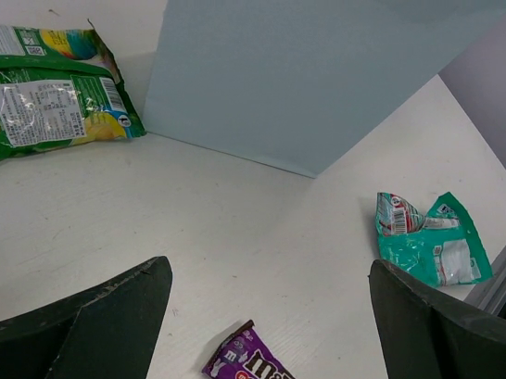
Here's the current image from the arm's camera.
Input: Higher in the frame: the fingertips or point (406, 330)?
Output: the fingertips
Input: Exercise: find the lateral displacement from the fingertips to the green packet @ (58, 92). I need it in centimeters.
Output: 18 to the left
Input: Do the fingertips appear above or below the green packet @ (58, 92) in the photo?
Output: below
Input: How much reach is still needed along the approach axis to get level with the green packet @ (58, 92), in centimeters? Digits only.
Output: 20
